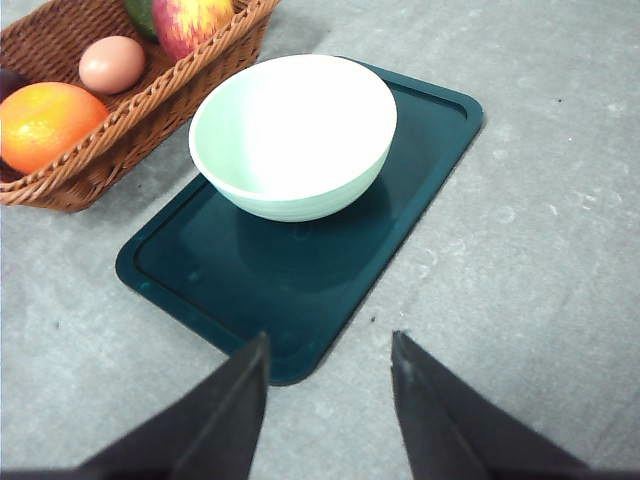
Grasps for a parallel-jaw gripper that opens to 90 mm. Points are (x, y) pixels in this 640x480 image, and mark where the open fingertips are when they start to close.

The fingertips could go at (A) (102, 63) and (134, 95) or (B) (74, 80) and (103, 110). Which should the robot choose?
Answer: A

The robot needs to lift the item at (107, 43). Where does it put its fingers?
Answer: [[84, 103], [156, 53]]

